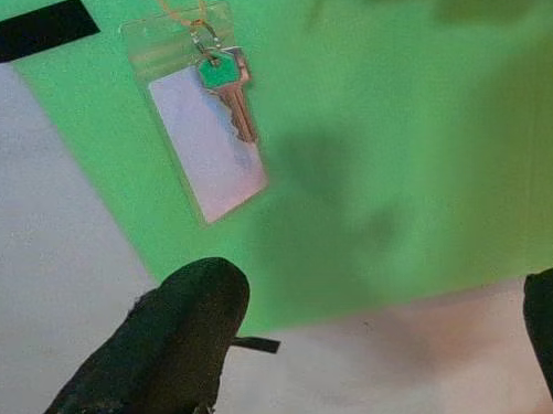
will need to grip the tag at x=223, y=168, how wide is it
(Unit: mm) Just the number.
36
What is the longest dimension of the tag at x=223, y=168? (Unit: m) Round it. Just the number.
0.08
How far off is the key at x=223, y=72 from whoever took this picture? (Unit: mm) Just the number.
229
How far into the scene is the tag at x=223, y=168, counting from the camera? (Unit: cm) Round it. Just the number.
25
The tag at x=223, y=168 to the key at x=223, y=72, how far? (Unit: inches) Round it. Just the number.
2
